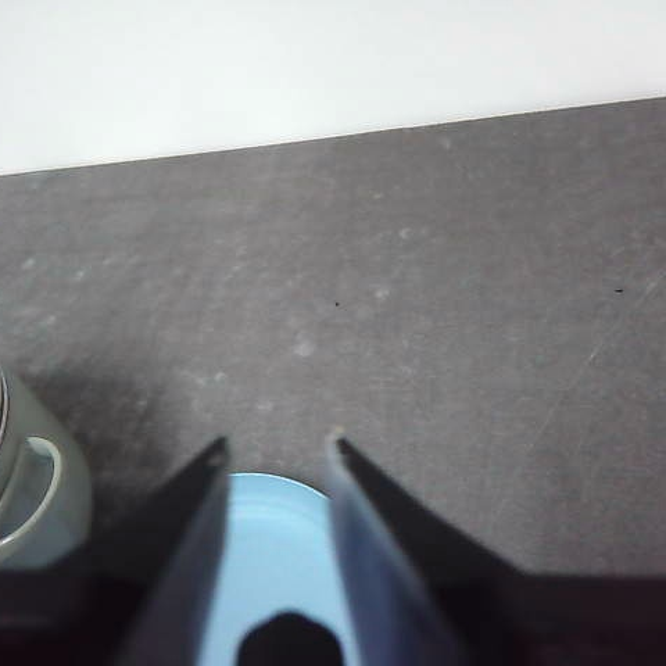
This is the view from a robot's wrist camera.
Question: Up or down from the gripper's aim in the wrist cam: how far to the blue plate @ x=279, y=561? Report lengths in metres.
Answer: down: 0.209

Question: How far ahead of the fingertips, in the direction they point, is the blue plate @ x=279, y=561? Report lengths in metres.
Answer: 0.204

